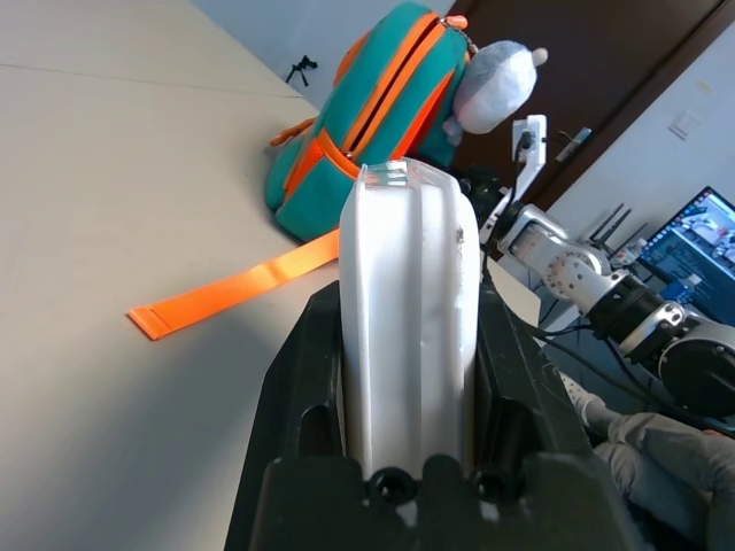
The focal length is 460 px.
Which object lies further away from the lens, pixel 373,60 or pixel 109,444?
I think pixel 373,60.

Which object lies further away from the lens, pixel 640,75 or pixel 318,56?
I think pixel 318,56.

Which object lies further away from the lens, pixel 659,257 or pixel 284,51?
I think pixel 284,51.

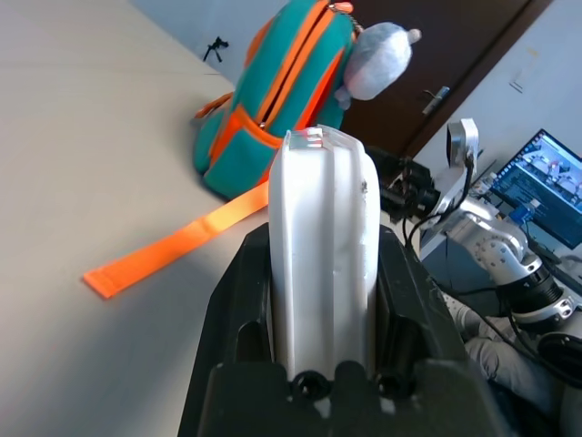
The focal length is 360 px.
Which object lies further away from the lens, pixel 563,104 or pixel 4,90?
I think pixel 563,104.

Which object lies further away from the lens, pixel 293,241 or pixel 47,417?
I think pixel 47,417.

Which object lies further away from the lens, pixel 403,293 or pixel 269,153?
I think pixel 269,153.

